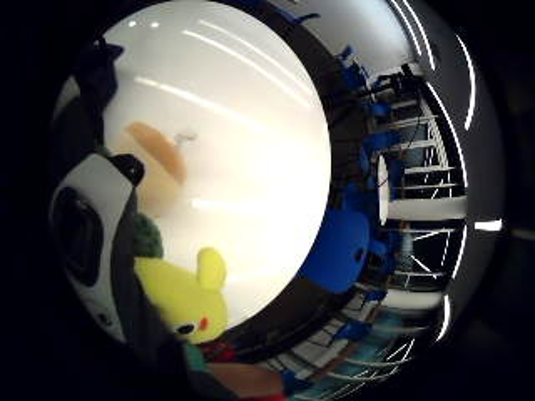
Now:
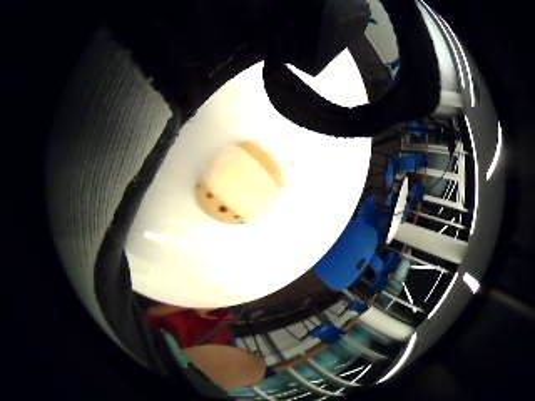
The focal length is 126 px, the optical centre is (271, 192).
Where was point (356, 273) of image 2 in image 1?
[358, 264]
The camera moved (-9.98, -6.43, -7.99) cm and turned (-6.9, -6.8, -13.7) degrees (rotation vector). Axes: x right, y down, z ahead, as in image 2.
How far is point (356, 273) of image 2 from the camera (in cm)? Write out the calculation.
Match in image 1: (358, 264)
Lens distortion: too large to triangulate
Depth ≈ 51.2 cm
